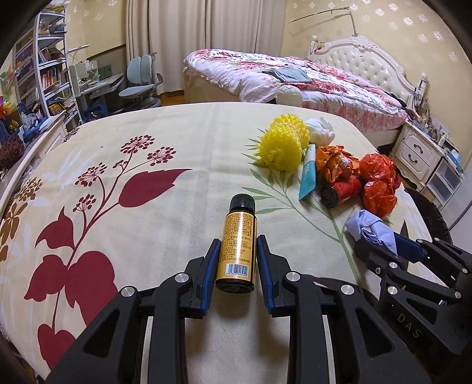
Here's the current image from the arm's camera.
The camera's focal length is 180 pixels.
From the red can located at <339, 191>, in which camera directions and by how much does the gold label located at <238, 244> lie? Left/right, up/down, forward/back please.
9.8 centimeters to the left, then 3.4 centimeters down, then 4.8 centimeters back
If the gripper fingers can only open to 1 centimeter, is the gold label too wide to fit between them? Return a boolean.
true
